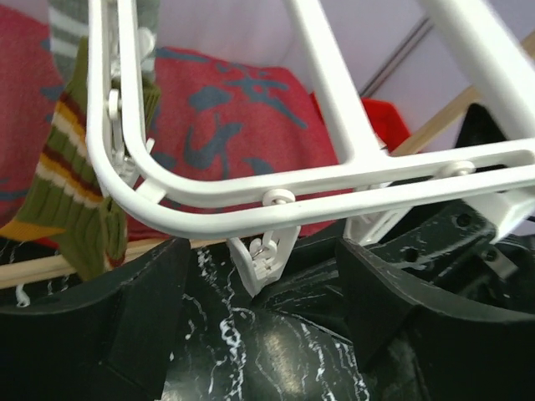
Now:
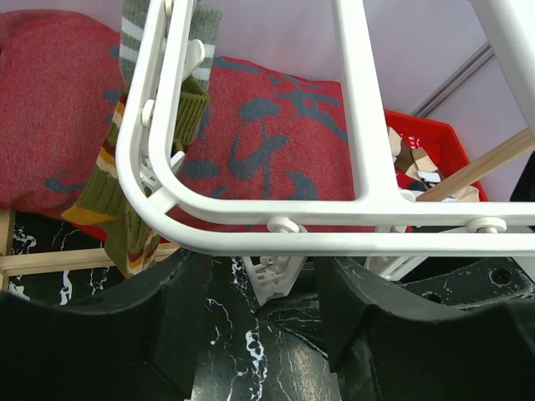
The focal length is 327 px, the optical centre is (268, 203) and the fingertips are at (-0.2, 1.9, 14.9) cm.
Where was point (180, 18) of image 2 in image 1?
[127, 4]
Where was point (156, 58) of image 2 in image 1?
[108, 48]
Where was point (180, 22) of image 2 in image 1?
[128, 8]
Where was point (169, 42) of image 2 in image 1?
[121, 29]
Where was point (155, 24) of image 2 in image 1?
[100, 11]
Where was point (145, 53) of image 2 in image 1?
[97, 42]
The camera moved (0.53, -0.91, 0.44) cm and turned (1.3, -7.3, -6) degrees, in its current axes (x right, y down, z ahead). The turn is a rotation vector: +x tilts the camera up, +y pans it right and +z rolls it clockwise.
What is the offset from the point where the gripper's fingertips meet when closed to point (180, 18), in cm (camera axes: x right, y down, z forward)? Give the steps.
In image 1: (127, 4)
Lens distortion: small
Without the rotation = (127, 4) rotated by (-1.3, 7.3, 6) degrees = (195, 11)
Disparity in x = 195 - 180 = 15 px
Pixels from centre = 195 - 268 = -73 px
Depth = (focal length * move right - pixels from centre * move ahead) / disparity = (327 * 0.53 - (-73) * 0.44) / 15 = (173.31 - (-32.12)) / 15 = 205.43 / 15 = 13.7 cm
Right of the camera = (x - centre x) * depth / focal length = (180 - 268) * 13.7 / 327 = -3.7 cm
Down from the camera = (y - centre y) * depth / focal length = (18 - 203) * 13.7 / 327 = -7.8 cm
Offset = (right, down, depth) - fingertips = (-3.7, -7.8, 13.7) - (-0.2, 1.9, 14.9) = (-3.5, -9.7, -1.2) cm
Between the fingers? no
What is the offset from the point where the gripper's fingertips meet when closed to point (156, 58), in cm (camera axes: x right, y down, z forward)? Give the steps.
In image 1: (108, 48)
Lens distortion: too large to triangulate
Estimated depth: about 13.8 cm
Right of the camera = (x - centre x) * depth / focal length = (156 - 268) * 13.8 / 327 = -4.7 cm
Down from the camera = (y - centre y) * depth / focal length = (58 - 203) * 13.8 / 327 = -6.1 cm
Offset = (right, down, depth) - fingertips = (-4.7, -6.1, 13.8) - (-0.2, 1.9, 14.9) = (-4.5, -8.0, -1.1) cm
Between the fingers? no
